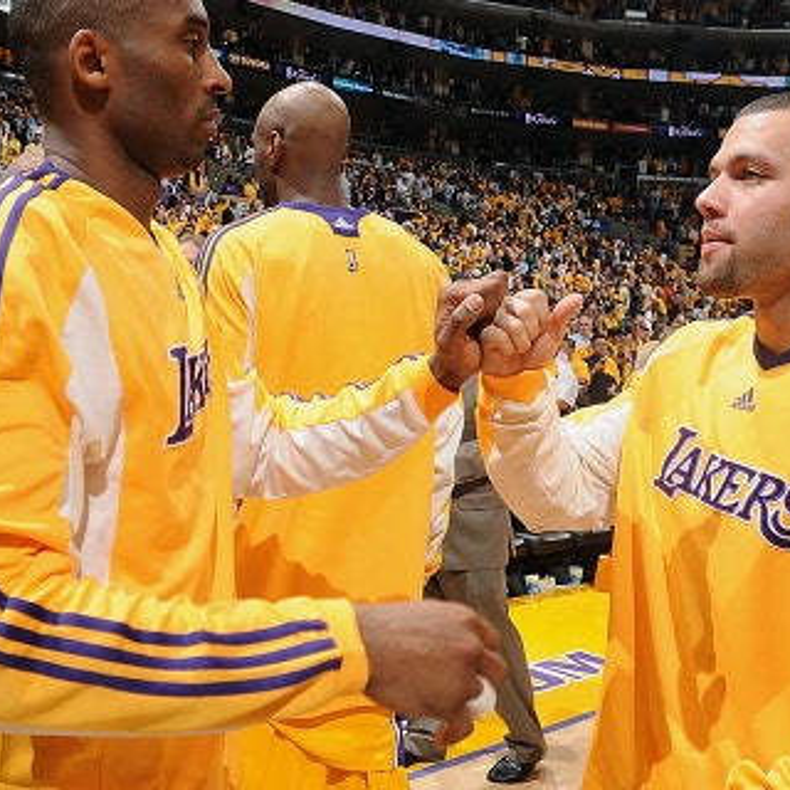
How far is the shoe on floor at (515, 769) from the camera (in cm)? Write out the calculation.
Endpoints: (487, 772), (537, 771)
True size ≈ 19.9 cm
Size in pixels = √((537 - 487)² + (772 - 771)²) = 50 px
Focal length ≈ 1100 px
Distance from the camera = focal length × true size / size in pixels = 1100 × 19.9 / 50 = 437.8 cm
